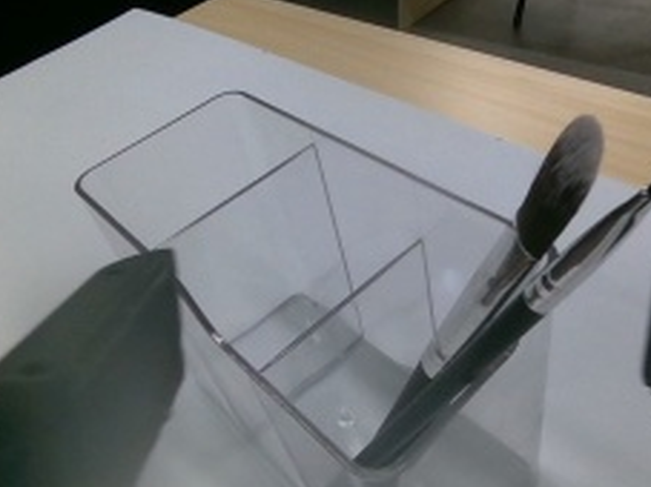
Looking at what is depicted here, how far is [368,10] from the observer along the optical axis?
127.6cm

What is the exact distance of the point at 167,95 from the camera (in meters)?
0.43

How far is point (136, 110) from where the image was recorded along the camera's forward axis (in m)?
0.42

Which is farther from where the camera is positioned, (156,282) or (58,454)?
(156,282)

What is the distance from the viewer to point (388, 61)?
44.9cm

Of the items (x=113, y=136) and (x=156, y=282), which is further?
(x=113, y=136)

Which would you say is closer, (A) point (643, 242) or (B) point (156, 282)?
(B) point (156, 282)

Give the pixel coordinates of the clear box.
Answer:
(184,207)

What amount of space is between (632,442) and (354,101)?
25.0 cm

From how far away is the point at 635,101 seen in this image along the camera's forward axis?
0.36 meters

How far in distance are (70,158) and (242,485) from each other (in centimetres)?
26.2

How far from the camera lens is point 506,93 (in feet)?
1.29

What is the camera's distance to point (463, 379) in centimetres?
12.6

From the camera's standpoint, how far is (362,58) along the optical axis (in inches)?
18.17

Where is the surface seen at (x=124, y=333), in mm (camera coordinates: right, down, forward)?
(-23, 11, 74)

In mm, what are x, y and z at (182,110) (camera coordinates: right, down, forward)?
(-93, -87, 412)

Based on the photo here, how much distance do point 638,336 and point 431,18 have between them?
1832 mm
